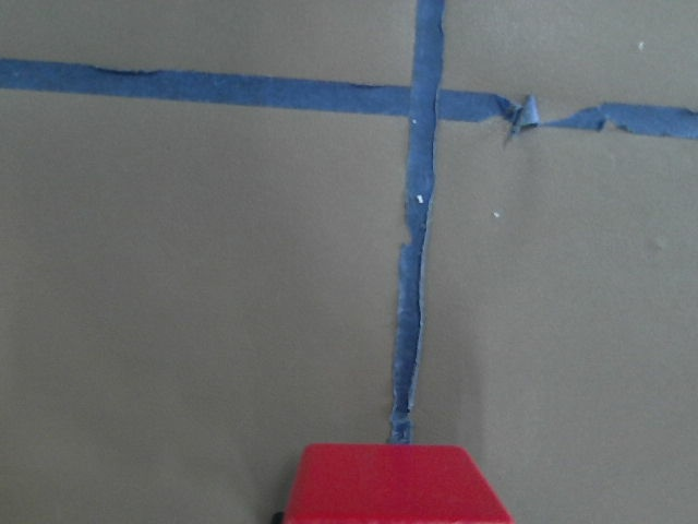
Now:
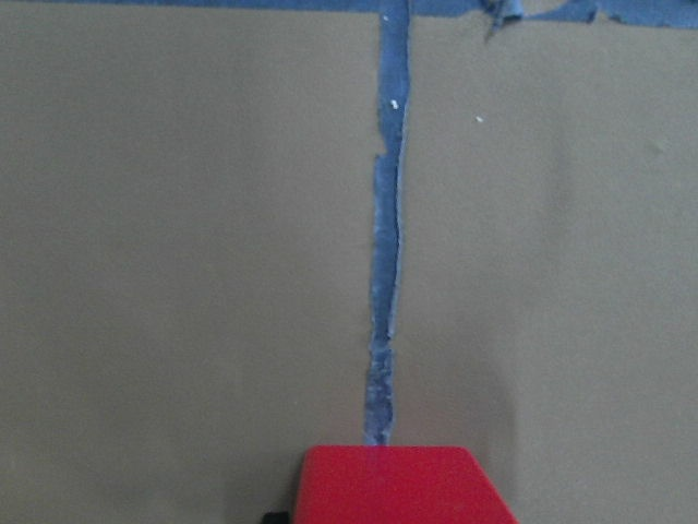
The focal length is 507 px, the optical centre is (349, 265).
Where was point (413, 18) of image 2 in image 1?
[439, 121]
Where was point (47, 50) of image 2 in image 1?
[107, 139]
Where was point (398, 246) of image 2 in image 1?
[419, 327]
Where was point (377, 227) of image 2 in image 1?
[401, 309]
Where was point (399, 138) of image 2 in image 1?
[423, 229]
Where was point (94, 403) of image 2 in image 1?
[137, 461]
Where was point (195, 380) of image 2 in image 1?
[230, 443]
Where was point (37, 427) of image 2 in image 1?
[84, 482]
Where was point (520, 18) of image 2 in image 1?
[536, 125]
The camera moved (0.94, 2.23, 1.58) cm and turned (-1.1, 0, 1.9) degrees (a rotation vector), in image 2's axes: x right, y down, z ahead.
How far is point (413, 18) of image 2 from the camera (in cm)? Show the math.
Same point in image 1: (439, 121)
Lens distortion: small
Corrected for the turn = (439, 121) rotated by (1.1, 0, -1.9) degrees = (435, 107)
Disparity in y = 107 − 18 = 89 px
Pixels from centre = 107 − 265 = -158 px
Depth = (focal length × move down − pixels from centre × move ahead) / disparity = (507 × 2.23 − (-158) × 1.58) / 89 = (1130.61 − (-249.64)) / 89 = 1380.25 / 89 = 15.5 cm
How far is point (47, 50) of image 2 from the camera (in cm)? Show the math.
Same point in image 1: (107, 139)
Lens distortion: small
Corrected for the turn = (107, 139) rotated by (1.1, 0, -1.9) degrees = (102, 137)
Disparity in y = 137 − 50 = 87 px
Pixels from centre = 137 − 265 = -128 px
Depth = (focal length × move down − pixels from centre × move ahead) / disparity = (507 × 2.23 − (-128) × 1.58) / 87 = (1130.61 − (-202.24)) / 87 = 1332.85 / 87 = 15.3 cm
